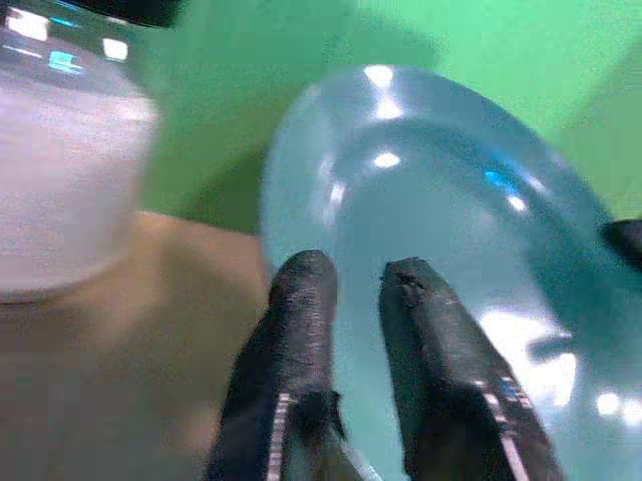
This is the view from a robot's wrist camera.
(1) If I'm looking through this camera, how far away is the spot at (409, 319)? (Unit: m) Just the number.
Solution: 0.073
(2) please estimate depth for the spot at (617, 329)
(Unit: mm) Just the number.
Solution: 211
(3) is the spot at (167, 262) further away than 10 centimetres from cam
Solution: yes
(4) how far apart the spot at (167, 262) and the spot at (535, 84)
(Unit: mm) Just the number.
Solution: 309
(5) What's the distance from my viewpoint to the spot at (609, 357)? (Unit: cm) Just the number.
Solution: 20.1
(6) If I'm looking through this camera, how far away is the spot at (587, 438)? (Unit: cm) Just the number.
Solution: 17.2
